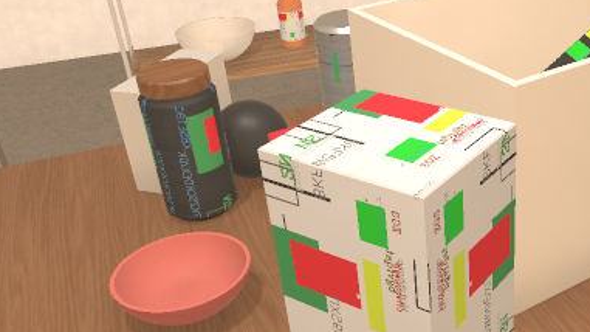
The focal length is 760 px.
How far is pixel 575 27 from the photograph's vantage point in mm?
690

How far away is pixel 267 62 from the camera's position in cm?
179.9

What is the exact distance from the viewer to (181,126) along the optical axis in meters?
0.629

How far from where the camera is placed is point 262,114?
69.7 centimetres

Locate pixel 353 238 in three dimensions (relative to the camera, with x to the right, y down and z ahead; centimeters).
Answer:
(2.2, 2.7, 28.6)

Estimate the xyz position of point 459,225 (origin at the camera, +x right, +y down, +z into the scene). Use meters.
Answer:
(0.061, 0.022, 0.276)

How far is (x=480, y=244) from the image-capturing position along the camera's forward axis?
0.294 meters

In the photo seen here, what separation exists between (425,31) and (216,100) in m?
0.179

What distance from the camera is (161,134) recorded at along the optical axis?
0.635 meters

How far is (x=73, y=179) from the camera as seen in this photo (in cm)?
77.8

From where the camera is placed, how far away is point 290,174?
0.295m
